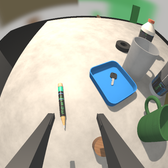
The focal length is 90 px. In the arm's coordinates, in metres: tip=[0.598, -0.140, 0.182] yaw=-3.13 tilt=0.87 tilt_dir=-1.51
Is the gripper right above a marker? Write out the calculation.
Marker: pixel (61, 103)
Spot straight below the gripper: (78, 124)
Error right in the image ≈ -0.036 m
Error up in the image ≈ 0.046 m
Image right, in the arm's axes = (cos(yaw), sin(yaw)) = (cos(-3.13), sin(-3.13)) = (-1.000, -0.012)
Image up, in the arm's axes = (-sin(yaw), cos(yaw)) = (0.012, -1.000)
Move = error right × image right + error up × image up = -0.036 × (-1.000, -0.012) + 0.046 × (0.012, -1.000) = (0.037, -0.046) m
Goal = tip + move = (0.598, -0.140) + (0.037, -0.046) = (0.635, -0.186) m
Distance to move = √(0.037² + (-0.046)²) = 0.059 m
Lined up (within 0.02 m)? 0.059 ≥ 0.02, so no
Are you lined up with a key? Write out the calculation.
Key: pixel (113, 77)
Spot straight below the gripper: (78, 124)
Error right in the image ≈ 0.100 m
Error up in the image ≈ 0.120 m
Image right, in the arm's axes = (cos(yaw), sin(yaw)) = (cos(-3.13), sin(-3.13)) = (-1.000, -0.012)
Image up, in the arm's axes = (-sin(yaw), cos(yaw)) = (0.012, -1.000)
Move = error right × image right + error up × image up = 0.100 × (-1.000, -0.012) + 0.120 × (0.012, -1.000) = (-0.099, -0.121) m
Goal = tip + move = (0.598, -0.140) + (-0.099, -0.121) = (0.499, -0.261) m
Distance to move = √((-0.099)² + (-0.121)²) = 0.156 m
Lined up (within 0.02 m)? 0.156 ≥ 0.02, so no
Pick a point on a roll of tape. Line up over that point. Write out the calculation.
Roll of tape: pixel (122, 48)
Spot straight below the gripper: (78, 124)
Error right in the image ≈ 0.178 m
Error up in the image ≈ 0.252 m
Image right, in the arm's axes = (cos(yaw), sin(yaw)) = (cos(-3.13), sin(-3.13)) = (-1.000, -0.012)
Image up, in the arm's axes = (-sin(yaw), cos(yaw)) = (0.012, -1.000)
Move = error right × image right + error up × image up = 0.178 × (-1.000, -0.012) + 0.252 × (0.012, -1.000) = (-0.175, -0.254) m
Goal = tip + move = (0.598, -0.140) + (-0.175, -0.254) = (0.423, -0.394) m
Distance to move = √((-0.175)² + (-0.254)²) = 0.308 m
Lined up already (within 0.02 m)? 0.308 ≥ 0.02, so no
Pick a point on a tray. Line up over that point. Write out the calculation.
Tray: pixel (105, 82)
Spot straight below the gripper: (78, 124)
Error right in the image ≈ 0.074 m
Error up in the image ≈ 0.106 m
Image right, in the arm's axes = (cos(yaw), sin(yaw)) = (cos(-3.13), sin(-3.13)) = (-1.000, -0.012)
Image up, in the arm's axes = (-sin(yaw), cos(yaw)) = (0.012, -1.000)
Move = error right × image right + error up × image up = 0.074 × (-1.000, -0.012) + 0.106 × (0.012, -1.000) = (-0.073, -0.107) m
Goal = tip + move = (0.598, -0.140) + (-0.073, -0.107) = (0.525, -0.247) m
Distance to move = √((-0.073)² + (-0.107)²) = 0.130 m
Lined up already (within 0.02 m)? 0.130 ≥ 0.02, so no
